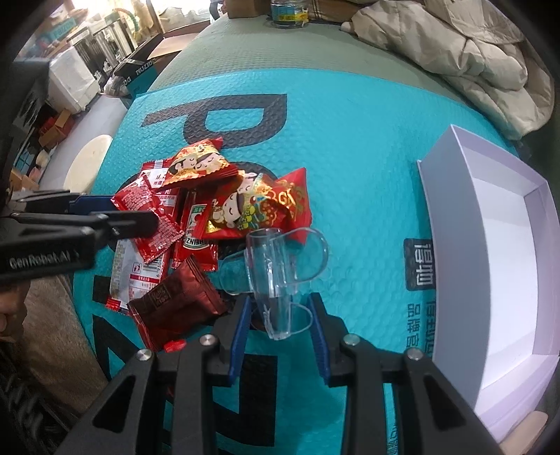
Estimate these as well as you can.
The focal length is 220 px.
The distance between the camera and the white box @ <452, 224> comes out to 4.4 inches.
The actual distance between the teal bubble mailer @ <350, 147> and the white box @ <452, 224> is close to 4.0 inches.
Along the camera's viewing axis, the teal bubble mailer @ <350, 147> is 6.4 inches out.
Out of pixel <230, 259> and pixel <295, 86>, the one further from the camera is pixel <295, 86>.
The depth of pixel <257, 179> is 4.9 inches.
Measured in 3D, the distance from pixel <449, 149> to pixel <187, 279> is 7.9 inches.
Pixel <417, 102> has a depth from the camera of 7.2 inches.
